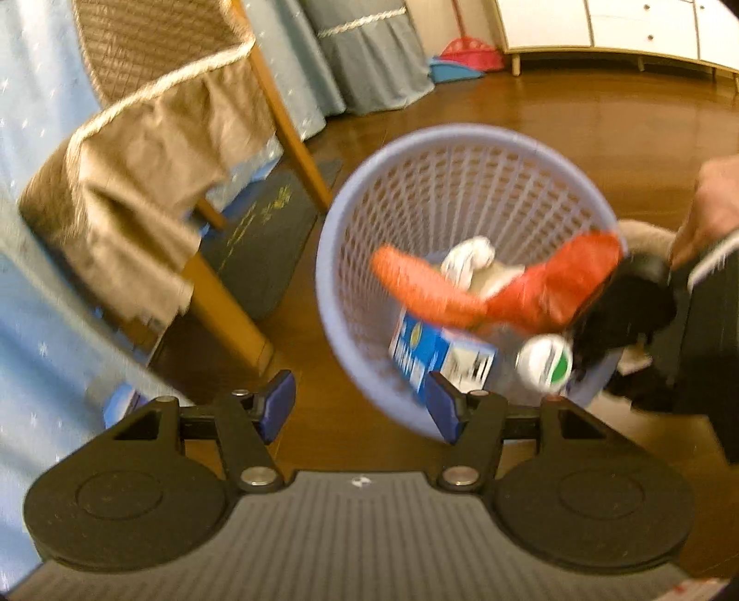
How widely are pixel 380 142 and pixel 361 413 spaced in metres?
0.834

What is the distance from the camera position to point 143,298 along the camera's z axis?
1.094 ft

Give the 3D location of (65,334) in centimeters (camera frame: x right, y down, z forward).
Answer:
(-52.6, 6.9, 44.4)

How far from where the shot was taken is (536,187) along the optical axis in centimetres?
26.6

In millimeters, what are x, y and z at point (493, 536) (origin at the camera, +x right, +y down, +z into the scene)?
(21, 38, 43)

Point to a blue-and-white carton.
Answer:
(429,356)

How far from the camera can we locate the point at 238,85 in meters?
0.407

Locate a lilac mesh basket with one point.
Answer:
(462, 148)

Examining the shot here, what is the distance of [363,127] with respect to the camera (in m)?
1.120

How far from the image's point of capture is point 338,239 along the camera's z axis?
0.237 meters

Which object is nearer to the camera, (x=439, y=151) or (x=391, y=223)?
(x=439, y=151)

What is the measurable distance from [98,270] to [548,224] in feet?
1.703

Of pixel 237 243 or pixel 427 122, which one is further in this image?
pixel 427 122

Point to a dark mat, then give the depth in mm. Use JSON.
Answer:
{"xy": [259, 241], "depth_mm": 794}

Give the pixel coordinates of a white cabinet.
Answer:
(623, 27)

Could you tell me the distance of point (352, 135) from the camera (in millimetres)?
1093

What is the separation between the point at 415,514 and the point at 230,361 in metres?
0.568

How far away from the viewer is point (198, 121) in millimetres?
357

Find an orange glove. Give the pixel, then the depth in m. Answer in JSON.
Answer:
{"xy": [542, 297], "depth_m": 0.232}

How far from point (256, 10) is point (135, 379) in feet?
3.722

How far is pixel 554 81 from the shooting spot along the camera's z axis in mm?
989

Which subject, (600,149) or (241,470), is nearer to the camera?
(241,470)

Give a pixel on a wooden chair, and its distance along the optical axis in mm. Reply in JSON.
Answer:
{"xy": [295, 138], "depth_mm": 605}
